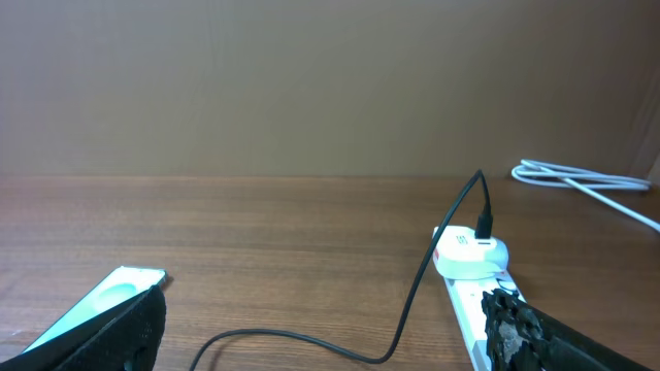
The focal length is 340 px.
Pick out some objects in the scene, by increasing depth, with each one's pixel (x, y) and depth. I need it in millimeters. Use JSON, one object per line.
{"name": "white power strip", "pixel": [466, 296], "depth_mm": 318}
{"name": "white cable", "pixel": [529, 171], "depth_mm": 603}

